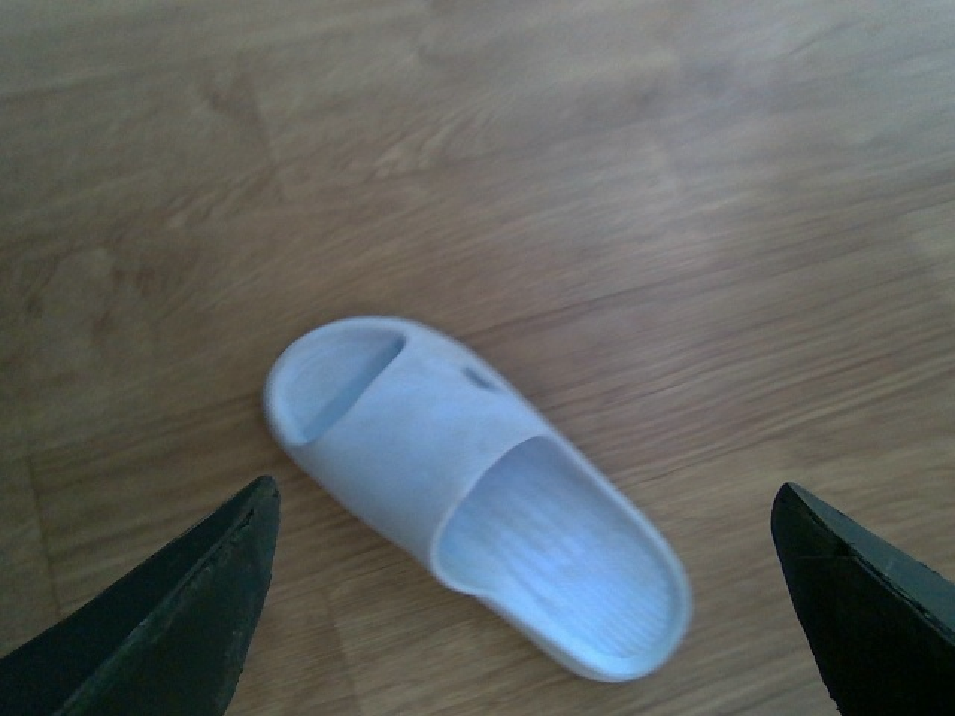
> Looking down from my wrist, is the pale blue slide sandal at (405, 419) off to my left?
Yes
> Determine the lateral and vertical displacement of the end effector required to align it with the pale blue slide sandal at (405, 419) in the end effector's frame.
Left: 4.3 centimetres, down: 9.6 centimetres
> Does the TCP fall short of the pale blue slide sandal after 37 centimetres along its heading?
No
